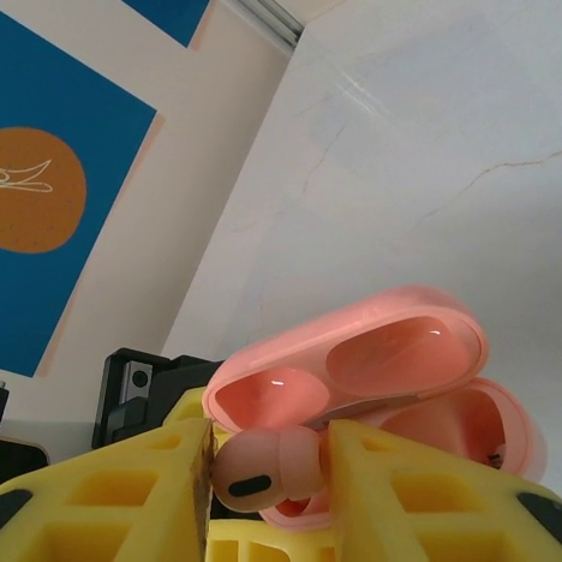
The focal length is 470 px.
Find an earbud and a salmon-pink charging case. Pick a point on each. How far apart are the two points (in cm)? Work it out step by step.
Earbud: at (265, 466), depth ≈ 8.7 cm
Salmon-pink charging case: at (392, 363), depth ≈ 9.0 cm
Difference in the image plane ≈ 3.0 cm
Depth difference = 9.0 − 8.7 = 0.3 cm
Distance = √(difference in the image plane² + depth difference²) = √(3.0² + 0.3²) = 3.0 cm
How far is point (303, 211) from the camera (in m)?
0.51
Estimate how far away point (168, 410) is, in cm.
13.7
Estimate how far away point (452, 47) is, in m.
0.42
